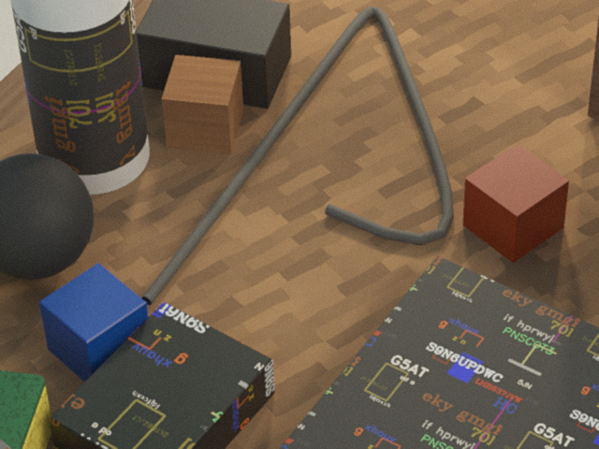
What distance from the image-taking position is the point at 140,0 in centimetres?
118.5

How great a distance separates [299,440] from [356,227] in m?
0.165

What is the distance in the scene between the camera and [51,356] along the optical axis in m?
0.982

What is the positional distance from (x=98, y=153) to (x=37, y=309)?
0.096m

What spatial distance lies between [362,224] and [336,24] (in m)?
0.175

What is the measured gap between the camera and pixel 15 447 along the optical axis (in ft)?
2.925

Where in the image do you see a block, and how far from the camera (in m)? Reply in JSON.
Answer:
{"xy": [202, 104], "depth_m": 1.059}

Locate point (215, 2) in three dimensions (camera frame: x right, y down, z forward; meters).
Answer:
(-0.049, -0.130, 1.113)

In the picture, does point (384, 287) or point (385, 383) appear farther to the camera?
point (384, 287)

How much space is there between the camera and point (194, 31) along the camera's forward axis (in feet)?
3.594

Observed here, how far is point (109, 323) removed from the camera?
3.104 feet

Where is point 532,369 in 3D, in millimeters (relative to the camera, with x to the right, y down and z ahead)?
(115, 72, 941)

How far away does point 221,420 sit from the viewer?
0.920m

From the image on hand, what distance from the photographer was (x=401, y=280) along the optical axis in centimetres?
101.3

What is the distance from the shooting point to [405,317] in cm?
96.7

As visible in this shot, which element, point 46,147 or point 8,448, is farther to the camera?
point 46,147

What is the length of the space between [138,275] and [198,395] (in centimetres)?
11.6

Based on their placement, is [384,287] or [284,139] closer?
[384,287]
